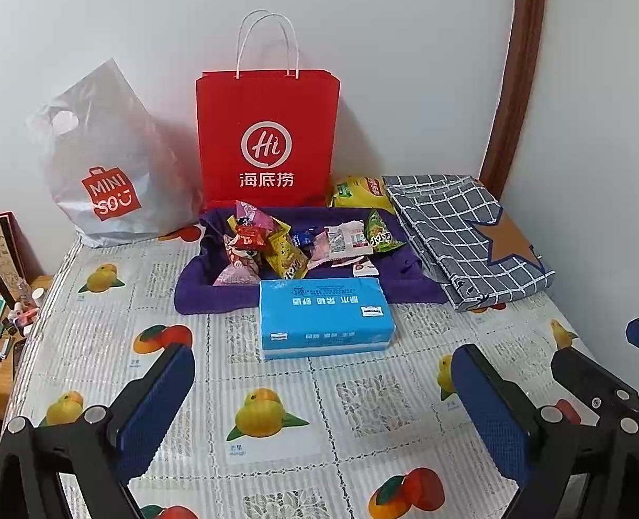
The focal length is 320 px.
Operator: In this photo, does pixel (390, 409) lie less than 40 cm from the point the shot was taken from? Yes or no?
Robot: Yes
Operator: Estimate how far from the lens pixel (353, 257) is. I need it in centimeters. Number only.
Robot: 50.7
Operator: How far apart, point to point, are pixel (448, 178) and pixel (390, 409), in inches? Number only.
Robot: 21.1
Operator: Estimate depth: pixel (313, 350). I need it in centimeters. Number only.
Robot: 37.2
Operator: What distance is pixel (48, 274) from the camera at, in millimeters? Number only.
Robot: 668
